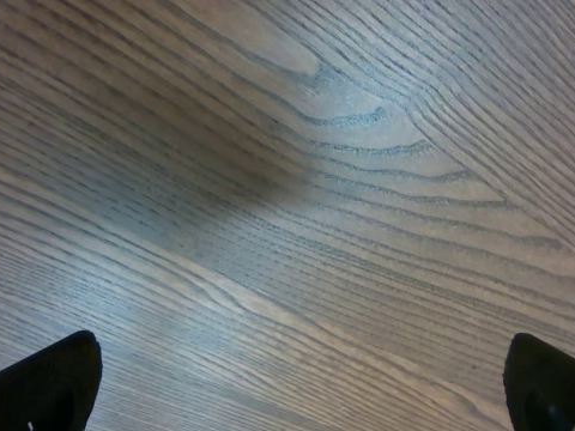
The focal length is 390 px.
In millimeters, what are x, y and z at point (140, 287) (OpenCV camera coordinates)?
(-82, 40, 218)

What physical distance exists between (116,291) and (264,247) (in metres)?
0.085

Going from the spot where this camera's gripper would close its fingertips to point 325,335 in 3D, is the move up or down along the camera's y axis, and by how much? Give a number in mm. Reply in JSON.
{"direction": "down", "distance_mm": 42}

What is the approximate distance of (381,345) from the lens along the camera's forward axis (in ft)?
0.829

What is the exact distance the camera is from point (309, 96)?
19.0 centimetres

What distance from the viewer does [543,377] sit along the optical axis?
7.8cm

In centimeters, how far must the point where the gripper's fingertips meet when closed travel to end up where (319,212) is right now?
12.4

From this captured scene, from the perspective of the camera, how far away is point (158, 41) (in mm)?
174

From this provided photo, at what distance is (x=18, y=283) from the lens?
0.686 feet

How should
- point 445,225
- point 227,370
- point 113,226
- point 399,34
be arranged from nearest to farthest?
1. point 399,34
2. point 113,226
3. point 445,225
4. point 227,370

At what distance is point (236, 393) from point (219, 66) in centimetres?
19.9

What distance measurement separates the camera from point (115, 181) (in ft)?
0.639

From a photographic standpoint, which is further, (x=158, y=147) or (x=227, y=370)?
(x=227, y=370)

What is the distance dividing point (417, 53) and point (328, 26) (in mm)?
46

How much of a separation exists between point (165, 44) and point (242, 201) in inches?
3.22

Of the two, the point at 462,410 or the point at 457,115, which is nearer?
the point at 457,115

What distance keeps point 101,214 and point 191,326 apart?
0.082m

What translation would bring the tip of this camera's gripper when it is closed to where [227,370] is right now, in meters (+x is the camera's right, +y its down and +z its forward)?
(-0.040, 0.064, 0.151)

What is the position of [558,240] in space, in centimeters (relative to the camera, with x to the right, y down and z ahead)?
(17.0, 1.5, 23.7)

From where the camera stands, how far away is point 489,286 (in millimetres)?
245

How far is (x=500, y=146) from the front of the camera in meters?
0.210

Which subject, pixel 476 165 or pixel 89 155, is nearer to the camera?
pixel 89 155

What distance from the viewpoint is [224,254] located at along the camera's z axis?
0.709ft

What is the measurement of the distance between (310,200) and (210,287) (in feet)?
0.250

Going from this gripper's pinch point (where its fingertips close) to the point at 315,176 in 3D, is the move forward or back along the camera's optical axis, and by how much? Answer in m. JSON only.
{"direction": "forward", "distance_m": 0.110}

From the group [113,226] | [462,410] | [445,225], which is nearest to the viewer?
[113,226]

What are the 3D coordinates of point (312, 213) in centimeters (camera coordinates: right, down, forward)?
(1.3, -0.1, 21.3)
